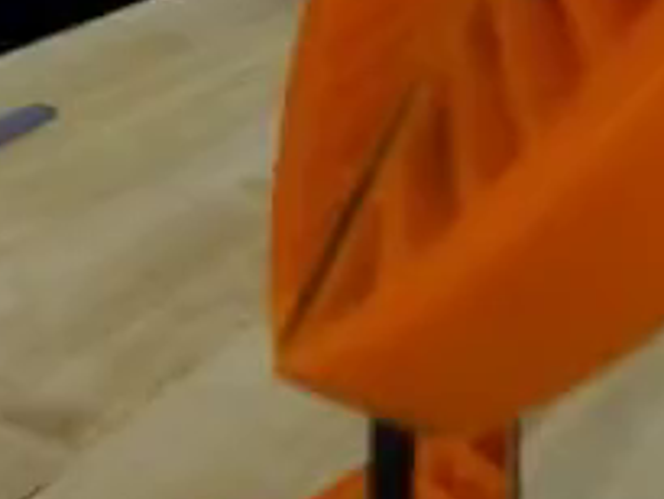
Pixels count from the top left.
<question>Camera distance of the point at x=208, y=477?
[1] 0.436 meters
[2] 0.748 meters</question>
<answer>[1]</answer>
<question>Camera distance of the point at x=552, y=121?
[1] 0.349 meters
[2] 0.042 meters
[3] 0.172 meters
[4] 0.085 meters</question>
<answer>[4]</answer>
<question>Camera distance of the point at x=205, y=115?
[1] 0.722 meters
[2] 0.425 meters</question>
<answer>[1]</answer>
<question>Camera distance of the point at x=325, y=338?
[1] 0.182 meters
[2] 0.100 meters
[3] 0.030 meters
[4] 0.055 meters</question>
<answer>[2]</answer>
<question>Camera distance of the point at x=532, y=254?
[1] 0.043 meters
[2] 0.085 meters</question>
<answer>[2]</answer>
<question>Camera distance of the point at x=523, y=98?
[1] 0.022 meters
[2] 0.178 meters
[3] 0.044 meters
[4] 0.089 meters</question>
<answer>[4]</answer>
